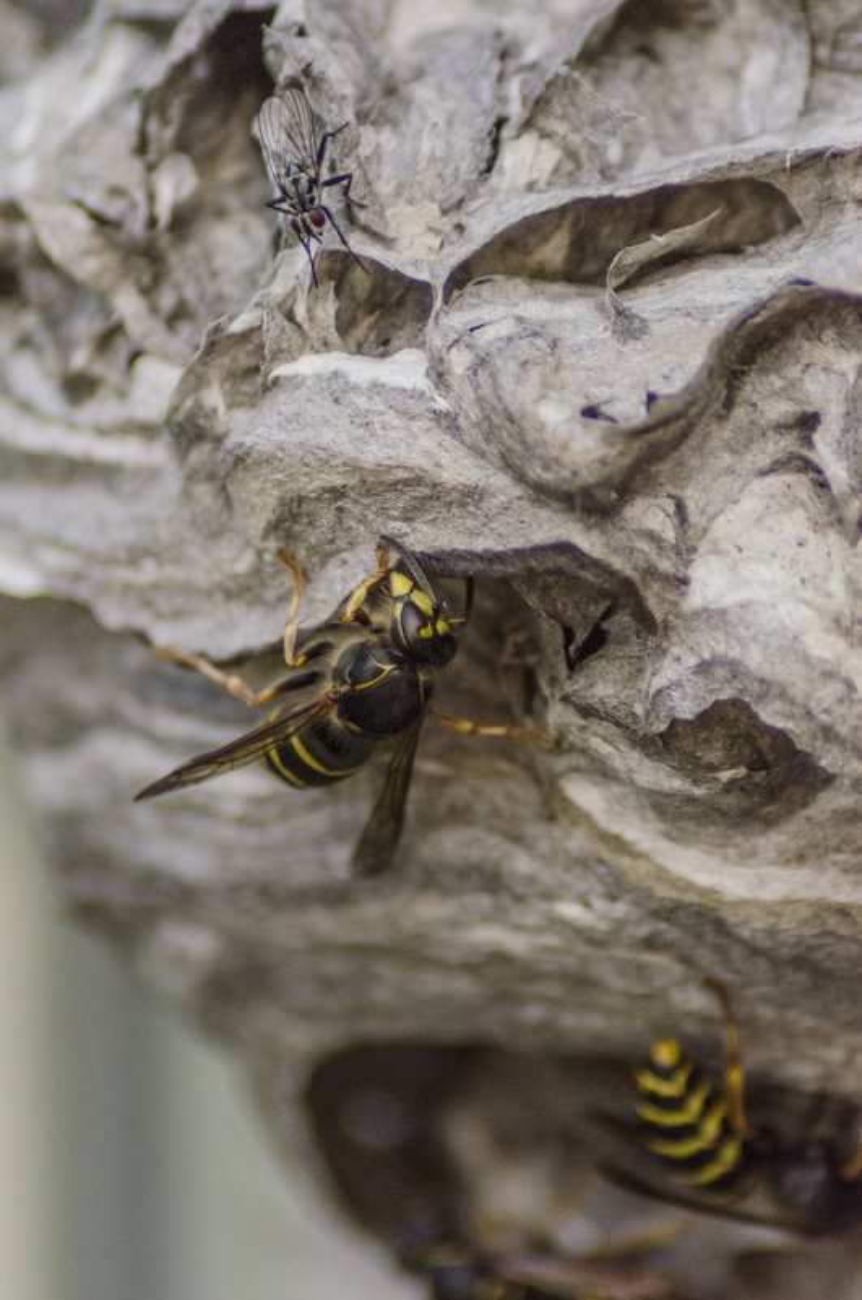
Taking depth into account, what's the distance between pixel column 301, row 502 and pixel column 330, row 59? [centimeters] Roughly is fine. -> about 2 cm
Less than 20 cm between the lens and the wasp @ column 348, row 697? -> yes
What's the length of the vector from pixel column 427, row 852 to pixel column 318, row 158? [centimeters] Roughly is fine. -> about 4 cm
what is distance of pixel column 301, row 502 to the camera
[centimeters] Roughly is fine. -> about 7 cm
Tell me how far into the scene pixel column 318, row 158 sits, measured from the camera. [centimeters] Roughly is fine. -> about 7 cm
